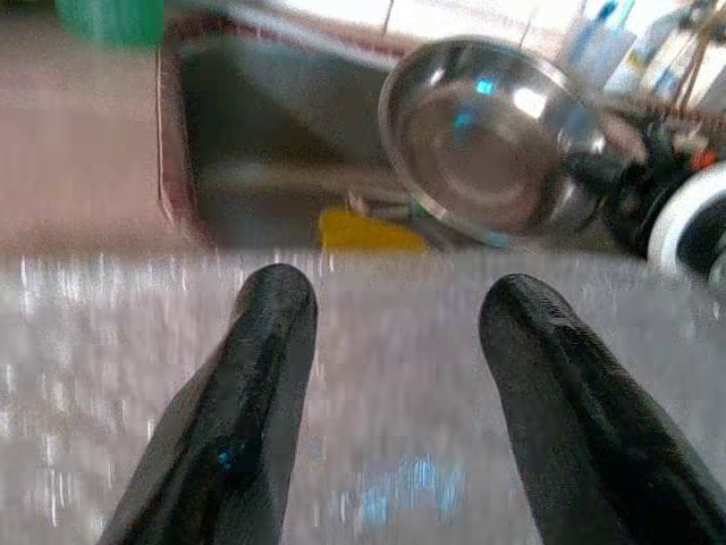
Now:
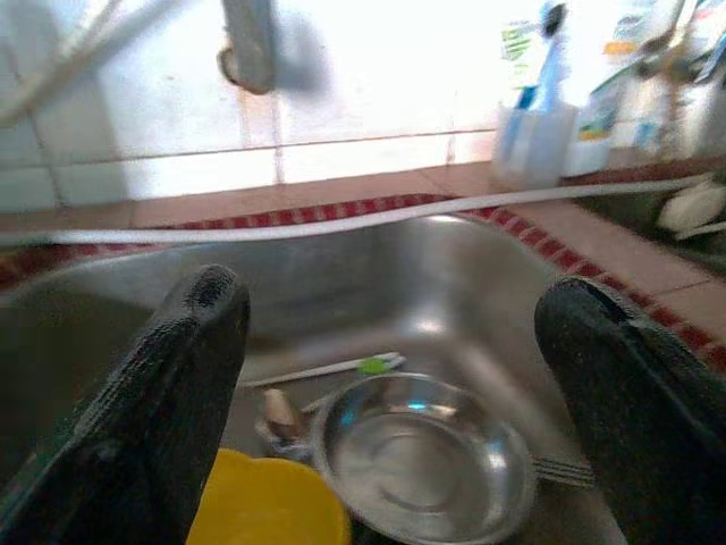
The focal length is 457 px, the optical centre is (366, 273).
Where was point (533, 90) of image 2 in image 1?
[613, 8]
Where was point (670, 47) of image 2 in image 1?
[716, 7]
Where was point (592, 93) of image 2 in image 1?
[649, 27]
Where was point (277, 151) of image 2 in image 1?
[392, 1]
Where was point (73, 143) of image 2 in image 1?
out of view
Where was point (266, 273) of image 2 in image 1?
[371, 98]
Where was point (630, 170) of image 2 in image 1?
[646, 106]
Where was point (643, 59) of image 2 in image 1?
[690, 12]
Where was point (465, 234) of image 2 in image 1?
hidden
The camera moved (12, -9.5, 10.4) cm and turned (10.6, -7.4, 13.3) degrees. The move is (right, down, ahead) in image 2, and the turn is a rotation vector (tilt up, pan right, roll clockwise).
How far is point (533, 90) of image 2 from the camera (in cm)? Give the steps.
Same point in image 1: (613, 8)
Lens distortion: small
Corrected for the turn = (613, 8) rotated by (-10.6, 7.4, -13.3) degrees = (607, 44)
Parallax in x = 607 - 533 = 74 px
Pixels from centre = 607 - 366 = 241 px
Depth = (focal length * move right - pixels from centre * move ahead) / parallax = (457 * 12 - 241 * 10.4) / 74 = (5484 - 2506.4) / 74 = 2977.6 / 74 = 40.2 cm
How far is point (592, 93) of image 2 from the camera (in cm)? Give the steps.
Same point in image 1: (649, 27)
Lens distortion: small
Corrected for the turn = (649, 27) rotated by (-10.6, 7.4, -13.3) degrees = (649, 50)
Parallax in x = 649 - 592 = 57 px
Pixels from centre = 649 - 366 = 283 px
Depth = (focal length * move right - pixels from centre * move ahead) / parallax = (457 * 12 - 283 * 10.4) / 57 = (5484 - 2943.2) / 57 = 2540.8 / 57 = 44.6 cm
